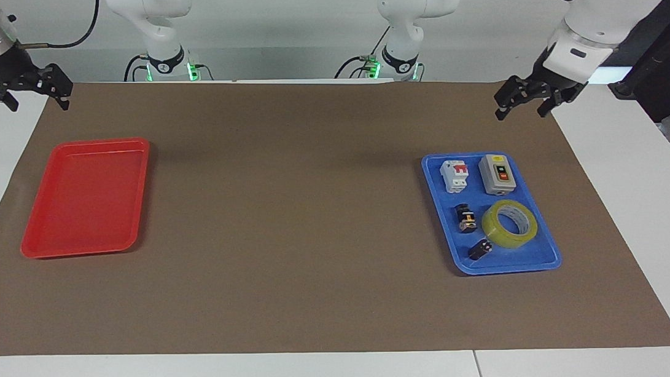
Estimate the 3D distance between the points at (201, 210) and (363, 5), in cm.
126.3
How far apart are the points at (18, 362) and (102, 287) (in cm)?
19.6
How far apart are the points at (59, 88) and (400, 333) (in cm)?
82.2
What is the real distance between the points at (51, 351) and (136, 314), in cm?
17.2
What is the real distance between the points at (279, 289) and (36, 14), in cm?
165.3
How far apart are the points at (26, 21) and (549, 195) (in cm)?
213.1
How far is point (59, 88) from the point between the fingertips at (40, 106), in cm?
9.4
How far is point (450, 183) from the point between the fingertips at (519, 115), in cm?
28.0
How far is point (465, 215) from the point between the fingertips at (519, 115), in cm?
29.3
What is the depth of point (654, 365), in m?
0.79
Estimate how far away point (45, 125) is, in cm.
112.2
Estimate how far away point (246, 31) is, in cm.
181.5
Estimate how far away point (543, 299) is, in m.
0.86
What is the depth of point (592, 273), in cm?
89.8
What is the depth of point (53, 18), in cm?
169.7
